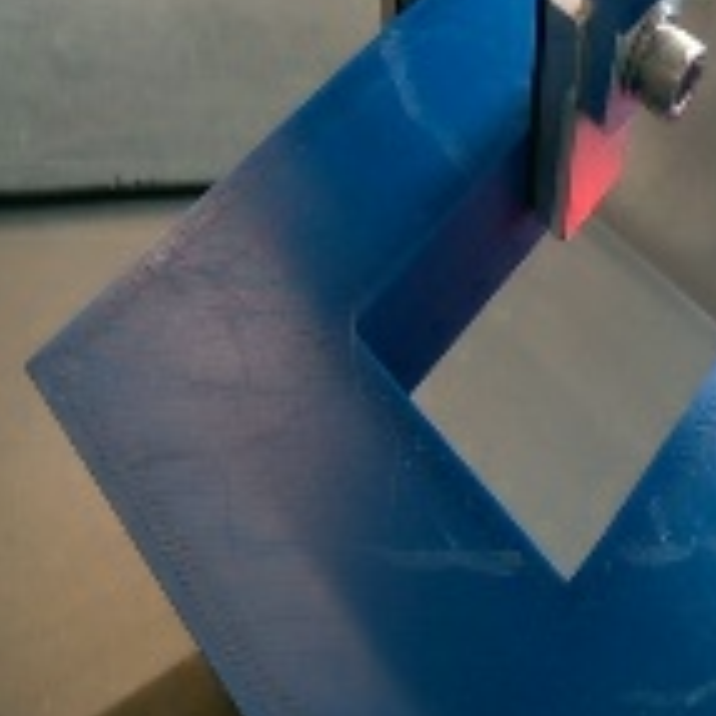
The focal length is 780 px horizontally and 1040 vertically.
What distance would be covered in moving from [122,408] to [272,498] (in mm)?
34

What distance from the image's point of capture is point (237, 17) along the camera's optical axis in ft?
1.16

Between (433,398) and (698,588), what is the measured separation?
0.567 ft

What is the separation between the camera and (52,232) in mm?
274

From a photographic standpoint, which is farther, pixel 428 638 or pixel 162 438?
pixel 162 438

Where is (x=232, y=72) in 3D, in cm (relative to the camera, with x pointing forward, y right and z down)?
(34.7, -5.5, -9.5)

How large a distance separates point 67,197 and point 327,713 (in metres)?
0.20

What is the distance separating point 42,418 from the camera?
8.56 inches

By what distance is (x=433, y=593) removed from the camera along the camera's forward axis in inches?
5.51

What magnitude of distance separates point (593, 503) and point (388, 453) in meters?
0.17

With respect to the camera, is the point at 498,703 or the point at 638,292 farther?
the point at 638,292

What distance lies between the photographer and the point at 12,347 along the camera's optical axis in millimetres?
230

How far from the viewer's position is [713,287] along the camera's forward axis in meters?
0.51

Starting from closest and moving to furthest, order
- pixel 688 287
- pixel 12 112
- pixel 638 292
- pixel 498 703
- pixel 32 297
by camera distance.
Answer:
1. pixel 498 703
2. pixel 32 297
3. pixel 12 112
4. pixel 638 292
5. pixel 688 287

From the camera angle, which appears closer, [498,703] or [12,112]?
[498,703]

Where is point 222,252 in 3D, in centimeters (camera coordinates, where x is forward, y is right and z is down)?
(17.3, -2.9, -1.7)

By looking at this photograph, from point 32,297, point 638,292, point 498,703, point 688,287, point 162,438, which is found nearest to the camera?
point 498,703

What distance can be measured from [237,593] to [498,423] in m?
0.18

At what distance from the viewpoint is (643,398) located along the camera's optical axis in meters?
0.38

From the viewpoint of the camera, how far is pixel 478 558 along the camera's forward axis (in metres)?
0.14

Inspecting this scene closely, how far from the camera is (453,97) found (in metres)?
0.18

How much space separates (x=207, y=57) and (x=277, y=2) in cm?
5.4

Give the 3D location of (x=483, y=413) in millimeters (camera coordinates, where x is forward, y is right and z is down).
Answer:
(309, 50, 16)
